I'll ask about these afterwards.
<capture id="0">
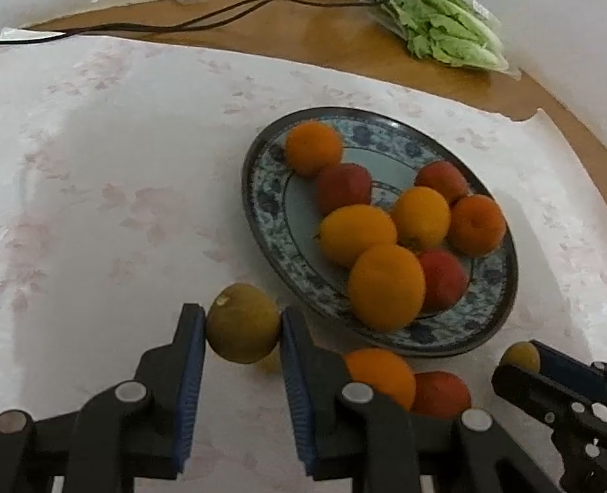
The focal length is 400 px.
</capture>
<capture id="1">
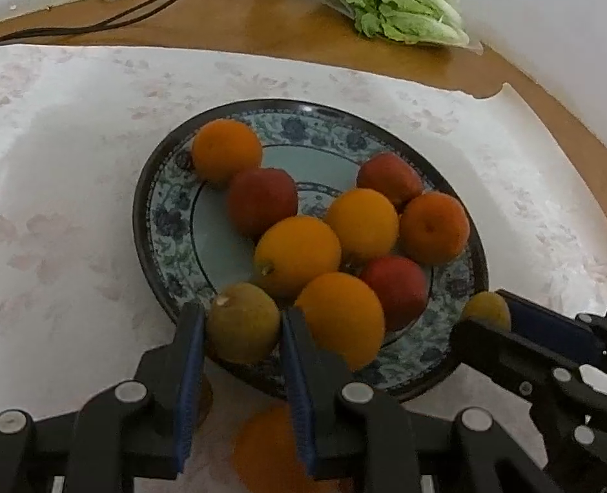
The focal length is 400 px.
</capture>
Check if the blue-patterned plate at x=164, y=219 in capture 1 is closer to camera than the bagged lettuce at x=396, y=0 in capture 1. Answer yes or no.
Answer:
yes
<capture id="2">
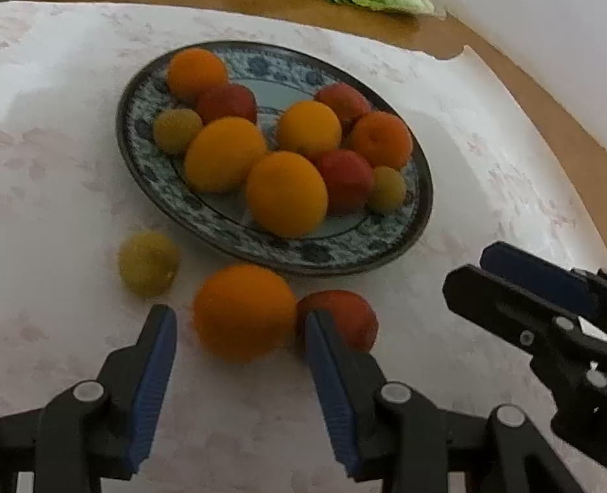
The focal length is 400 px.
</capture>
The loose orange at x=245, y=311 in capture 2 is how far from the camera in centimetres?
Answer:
12.8 cm
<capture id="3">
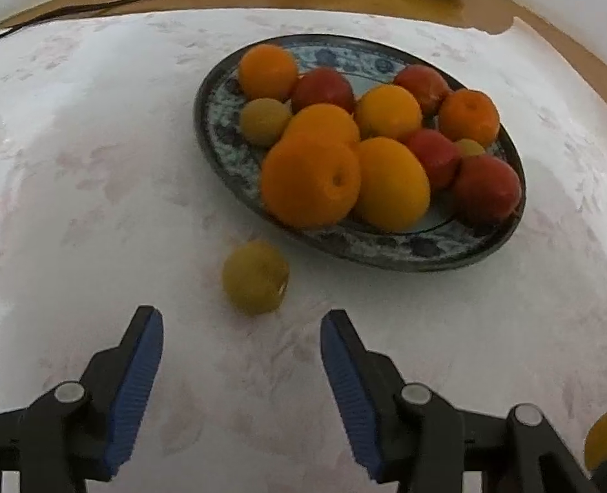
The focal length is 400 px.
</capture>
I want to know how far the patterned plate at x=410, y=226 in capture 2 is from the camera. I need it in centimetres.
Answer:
19.7 cm
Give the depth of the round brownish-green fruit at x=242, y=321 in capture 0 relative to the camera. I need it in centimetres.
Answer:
11.4 cm
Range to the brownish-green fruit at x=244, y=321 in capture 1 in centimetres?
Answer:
11.4 cm
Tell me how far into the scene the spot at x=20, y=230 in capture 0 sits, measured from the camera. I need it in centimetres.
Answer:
15.9 cm
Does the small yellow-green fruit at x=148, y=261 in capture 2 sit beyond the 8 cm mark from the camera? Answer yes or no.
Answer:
yes
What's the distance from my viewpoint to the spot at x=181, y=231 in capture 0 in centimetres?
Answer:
18.9 cm
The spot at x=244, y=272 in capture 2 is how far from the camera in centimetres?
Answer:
13.4 cm
